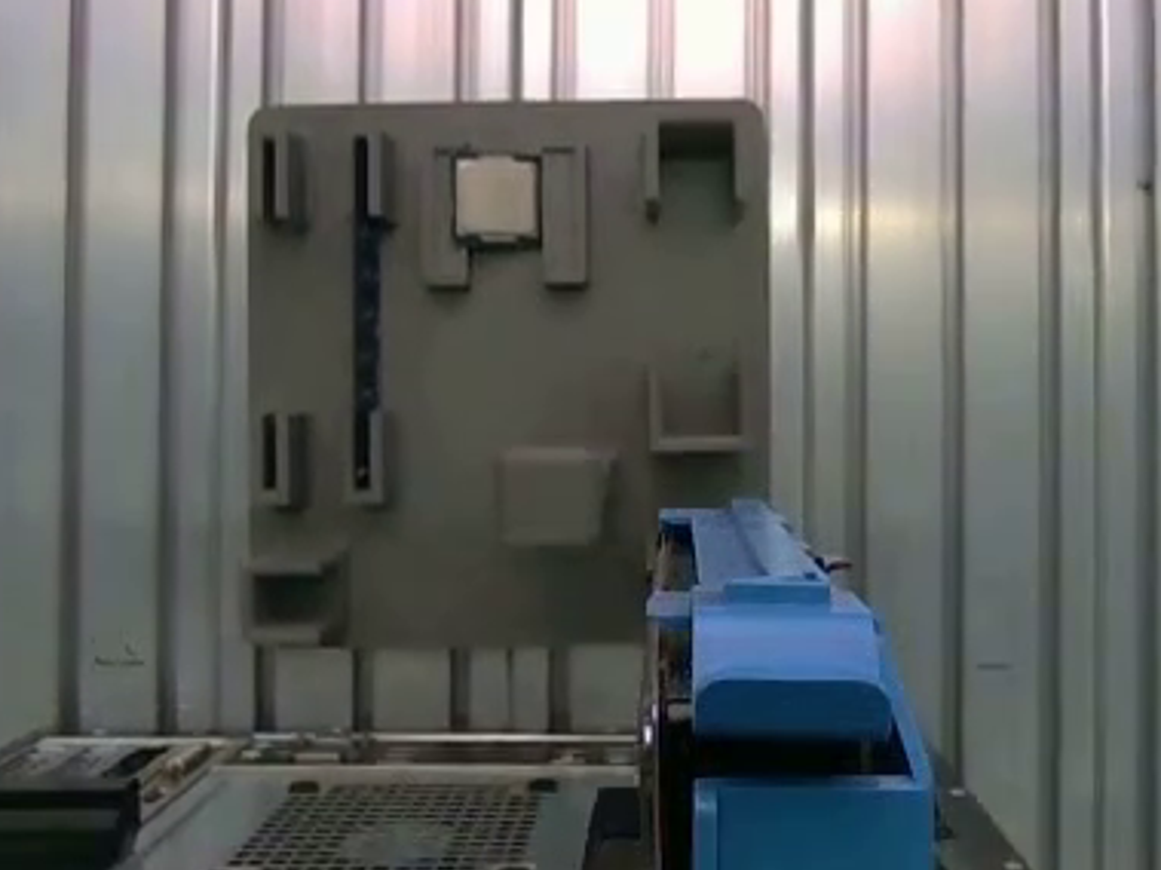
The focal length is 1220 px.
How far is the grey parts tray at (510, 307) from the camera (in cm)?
48.9
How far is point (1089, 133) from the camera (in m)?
0.51
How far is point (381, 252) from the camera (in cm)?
48.8
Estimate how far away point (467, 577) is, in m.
0.49
